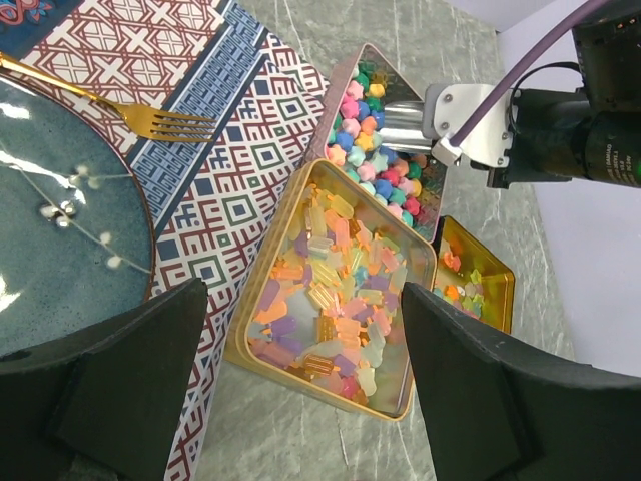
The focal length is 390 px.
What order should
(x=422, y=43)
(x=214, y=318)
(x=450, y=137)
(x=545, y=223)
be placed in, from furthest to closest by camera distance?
(x=545, y=223) → (x=422, y=43) → (x=214, y=318) → (x=450, y=137)

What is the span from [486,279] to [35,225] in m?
0.524

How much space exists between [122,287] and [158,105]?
0.151m

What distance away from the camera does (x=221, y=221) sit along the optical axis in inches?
13.01

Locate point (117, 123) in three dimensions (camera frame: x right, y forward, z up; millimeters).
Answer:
(-151, 291, 89)

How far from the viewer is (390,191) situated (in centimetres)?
44.9

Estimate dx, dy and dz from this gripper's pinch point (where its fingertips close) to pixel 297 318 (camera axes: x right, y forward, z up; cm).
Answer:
(-1.3, 20.2, -4.9)

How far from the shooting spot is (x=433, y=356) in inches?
4.26

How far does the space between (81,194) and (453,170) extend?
0.490 meters

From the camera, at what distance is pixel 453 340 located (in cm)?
9.2

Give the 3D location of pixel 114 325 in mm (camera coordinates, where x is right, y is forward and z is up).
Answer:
(-51, 96, -20)

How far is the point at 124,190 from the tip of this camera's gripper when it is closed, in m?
0.177

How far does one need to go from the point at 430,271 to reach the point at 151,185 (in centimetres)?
28.2

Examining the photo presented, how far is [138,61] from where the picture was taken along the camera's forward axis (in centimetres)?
30.9

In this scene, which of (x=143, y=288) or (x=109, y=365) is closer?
(x=109, y=365)

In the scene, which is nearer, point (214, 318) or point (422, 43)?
point (214, 318)

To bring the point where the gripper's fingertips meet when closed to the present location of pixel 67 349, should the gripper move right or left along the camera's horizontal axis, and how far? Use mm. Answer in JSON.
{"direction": "left", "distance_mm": 46}

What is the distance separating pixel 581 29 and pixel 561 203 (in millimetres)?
644

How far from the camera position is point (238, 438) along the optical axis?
1.011 feet

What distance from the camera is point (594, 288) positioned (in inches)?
29.78

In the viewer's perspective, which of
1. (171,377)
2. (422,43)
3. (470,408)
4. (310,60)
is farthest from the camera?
(422,43)

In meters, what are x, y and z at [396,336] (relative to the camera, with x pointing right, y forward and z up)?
(0.081, 0.410, -0.097)

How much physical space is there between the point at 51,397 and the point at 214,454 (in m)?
0.268

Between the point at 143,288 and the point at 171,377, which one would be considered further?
the point at 143,288

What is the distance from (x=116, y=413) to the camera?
0.280ft

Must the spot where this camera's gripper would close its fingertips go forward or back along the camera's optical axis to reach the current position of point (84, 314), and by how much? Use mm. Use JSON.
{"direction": "forward", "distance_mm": 95}

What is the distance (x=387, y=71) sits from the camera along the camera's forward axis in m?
0.452
